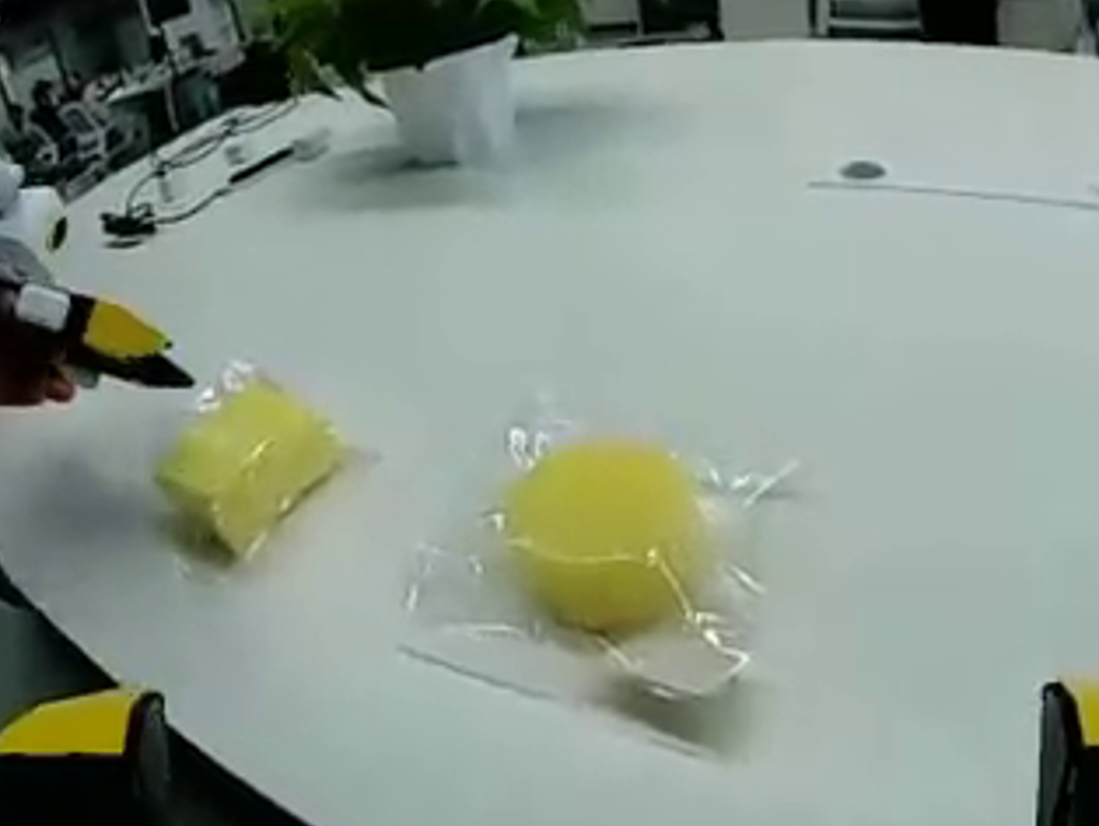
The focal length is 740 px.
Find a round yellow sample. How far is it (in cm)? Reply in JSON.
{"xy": [603, 526], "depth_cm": 27.6}
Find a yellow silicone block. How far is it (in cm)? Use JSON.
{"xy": [253, 456], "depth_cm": 35.3}
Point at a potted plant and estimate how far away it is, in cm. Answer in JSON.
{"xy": [376, 36], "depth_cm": 69.9}
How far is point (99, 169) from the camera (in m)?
4.463
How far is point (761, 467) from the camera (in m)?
0.342
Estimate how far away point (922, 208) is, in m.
0.529
